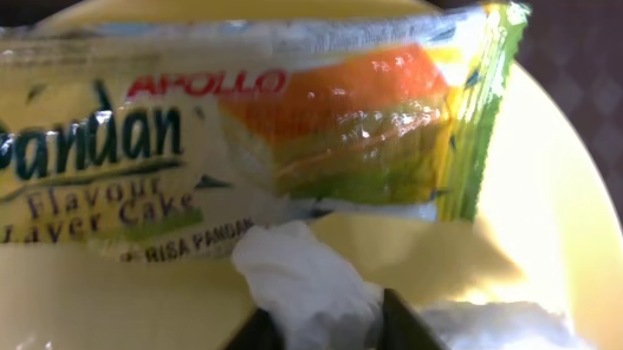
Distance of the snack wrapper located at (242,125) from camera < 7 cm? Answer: Nope.
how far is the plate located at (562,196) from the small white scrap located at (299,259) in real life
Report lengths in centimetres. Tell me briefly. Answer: roughly 8 cm
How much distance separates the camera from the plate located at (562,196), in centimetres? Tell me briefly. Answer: 11 cm.
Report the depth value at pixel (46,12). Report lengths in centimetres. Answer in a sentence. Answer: I'd say 10 cm.
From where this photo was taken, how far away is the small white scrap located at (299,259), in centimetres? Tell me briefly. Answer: About 9 cm.
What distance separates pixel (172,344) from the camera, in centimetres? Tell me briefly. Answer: Estimated at 10 cm.
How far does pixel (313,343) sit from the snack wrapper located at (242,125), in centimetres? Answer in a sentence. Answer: My estimate is 5 cm.
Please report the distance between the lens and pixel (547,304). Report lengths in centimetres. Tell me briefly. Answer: 11 cm or so.
